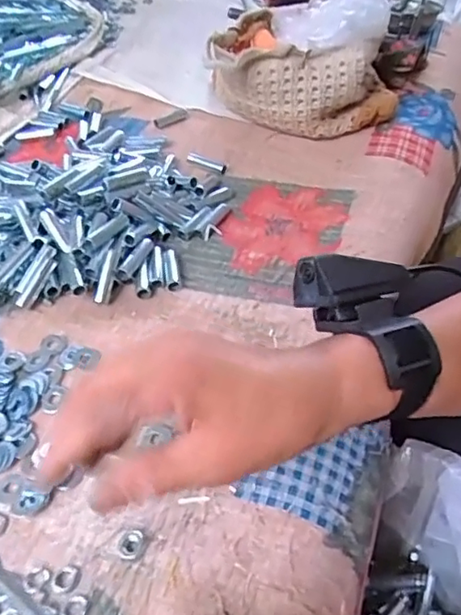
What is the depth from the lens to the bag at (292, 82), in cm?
65.1
